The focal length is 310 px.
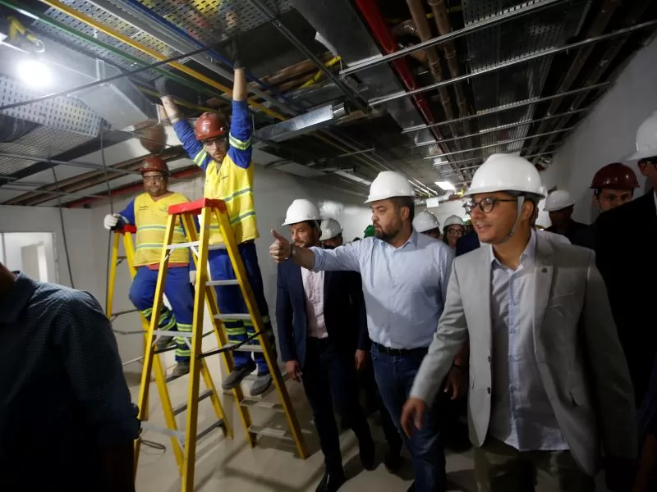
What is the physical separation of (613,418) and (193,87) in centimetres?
295

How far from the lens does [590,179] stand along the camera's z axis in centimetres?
338

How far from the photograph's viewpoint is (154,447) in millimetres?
3023

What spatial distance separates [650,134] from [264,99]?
2703mm

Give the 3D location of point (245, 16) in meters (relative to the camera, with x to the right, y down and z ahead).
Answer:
(-0.47, -1.31, 1.77)

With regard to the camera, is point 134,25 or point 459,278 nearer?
point 459,278

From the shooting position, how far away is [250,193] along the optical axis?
2.30m

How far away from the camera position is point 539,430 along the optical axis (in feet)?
3.77

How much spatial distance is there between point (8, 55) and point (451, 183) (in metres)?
7.70

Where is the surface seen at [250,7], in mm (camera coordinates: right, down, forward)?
(-430, -1318, 1711)

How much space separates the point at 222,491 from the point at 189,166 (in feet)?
11.0

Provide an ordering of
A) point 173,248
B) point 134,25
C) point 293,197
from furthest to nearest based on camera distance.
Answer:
point 293,197, point 173,248, point 134,25

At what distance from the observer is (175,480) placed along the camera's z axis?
255 centimetres

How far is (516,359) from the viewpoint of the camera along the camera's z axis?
1.16 meters

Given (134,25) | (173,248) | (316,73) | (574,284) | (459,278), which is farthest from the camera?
(316,73)

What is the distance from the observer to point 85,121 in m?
2.35

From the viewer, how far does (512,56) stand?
218cm

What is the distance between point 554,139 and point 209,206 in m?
5.14

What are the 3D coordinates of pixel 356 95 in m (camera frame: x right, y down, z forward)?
(0.26, -1.41, 2.87)

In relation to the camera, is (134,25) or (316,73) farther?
(316,73)

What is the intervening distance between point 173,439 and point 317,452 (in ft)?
3.88

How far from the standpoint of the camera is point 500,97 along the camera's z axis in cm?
289

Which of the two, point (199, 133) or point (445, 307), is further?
point (199, 133)
